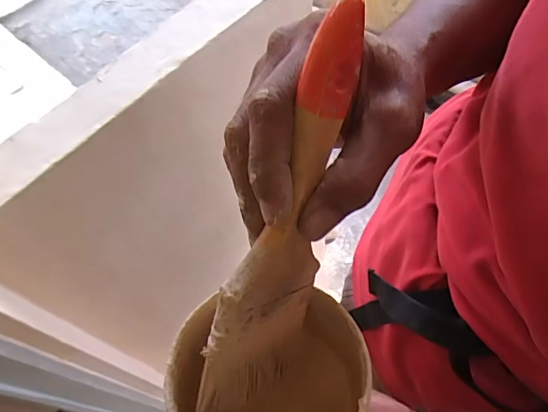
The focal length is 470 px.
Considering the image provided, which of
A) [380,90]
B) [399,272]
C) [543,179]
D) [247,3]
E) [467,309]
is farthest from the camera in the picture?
[247,3]

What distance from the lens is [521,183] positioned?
27.0cm

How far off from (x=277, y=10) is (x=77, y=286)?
0.52m

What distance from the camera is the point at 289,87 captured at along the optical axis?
0.634 ft

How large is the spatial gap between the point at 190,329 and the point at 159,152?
486 mm

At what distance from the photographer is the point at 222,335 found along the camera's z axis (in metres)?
0.22

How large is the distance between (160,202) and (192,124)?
0.14m

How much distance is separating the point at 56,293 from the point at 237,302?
58.3cm

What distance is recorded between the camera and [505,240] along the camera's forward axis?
0.29 meters

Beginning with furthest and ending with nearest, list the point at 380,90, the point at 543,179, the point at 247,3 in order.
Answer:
the point at 247,3, the point at 543,179, the point at 380,90

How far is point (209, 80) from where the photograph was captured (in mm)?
680

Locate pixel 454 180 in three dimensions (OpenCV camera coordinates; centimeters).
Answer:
(13.5, -1.9, 35.0)

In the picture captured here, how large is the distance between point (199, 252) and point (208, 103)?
0.988 ft

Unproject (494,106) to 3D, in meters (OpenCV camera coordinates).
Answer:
(0.138, -0.062, 0.291)

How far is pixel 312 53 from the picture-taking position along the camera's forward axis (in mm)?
185

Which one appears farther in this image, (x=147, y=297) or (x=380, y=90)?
(x=147, y=297)

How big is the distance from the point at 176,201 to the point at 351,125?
0.60 m

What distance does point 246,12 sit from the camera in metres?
0.67

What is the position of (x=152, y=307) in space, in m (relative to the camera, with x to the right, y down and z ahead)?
(-0.226, 0.188, 0.887)

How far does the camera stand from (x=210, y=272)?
0.94m

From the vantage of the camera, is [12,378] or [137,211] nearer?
[12,378]

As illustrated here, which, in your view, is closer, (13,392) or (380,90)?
(380,90)

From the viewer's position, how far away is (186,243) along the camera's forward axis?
0.85m
